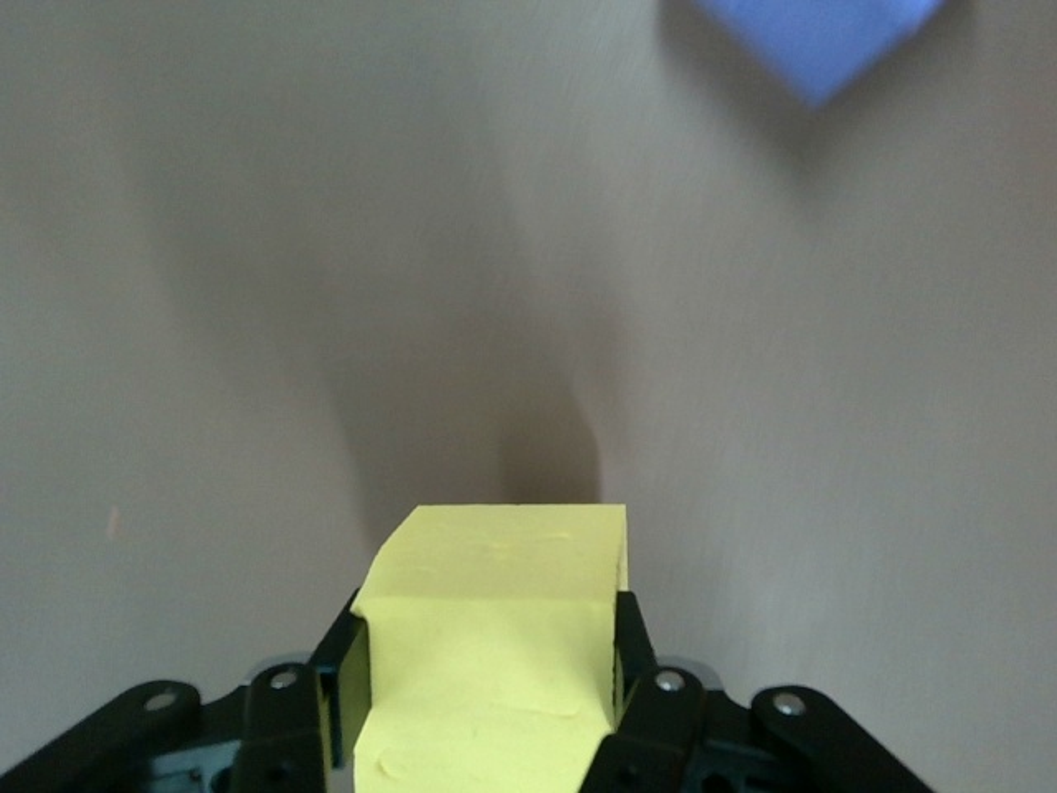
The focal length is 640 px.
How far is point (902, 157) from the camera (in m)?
0.183
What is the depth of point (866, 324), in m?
0.192
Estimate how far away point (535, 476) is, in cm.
21.1
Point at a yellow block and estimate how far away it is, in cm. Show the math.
Location: (492, 636)
Opposite edges: (365, 648), (618, 648)
Apparent span = 618 - 365 = 253 px
Real span: about 5.3 cm
Depth = focal length * real span / apparent span = 640 * 5.3 / 253 = 13.4 cm
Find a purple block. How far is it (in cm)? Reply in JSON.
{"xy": [815, 43], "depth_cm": 17.9}
